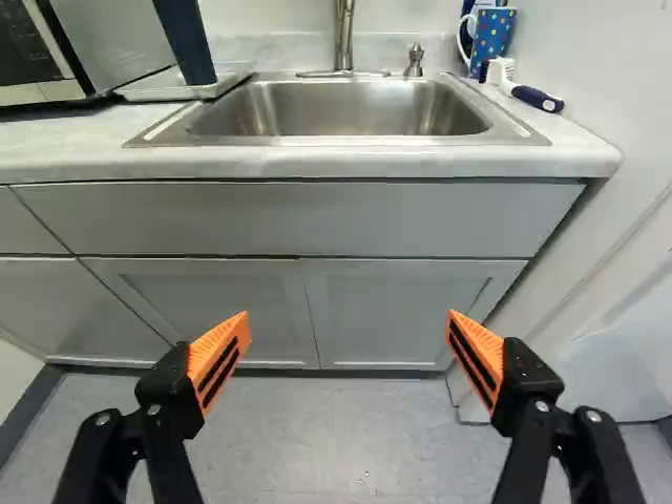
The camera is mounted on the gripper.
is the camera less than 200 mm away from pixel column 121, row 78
no

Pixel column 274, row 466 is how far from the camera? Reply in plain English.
Roughly 778 mm.

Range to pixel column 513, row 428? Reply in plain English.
Approximately 108 mm.

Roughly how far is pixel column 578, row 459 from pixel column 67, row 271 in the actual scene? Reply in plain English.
About 822 mm, straight-line.

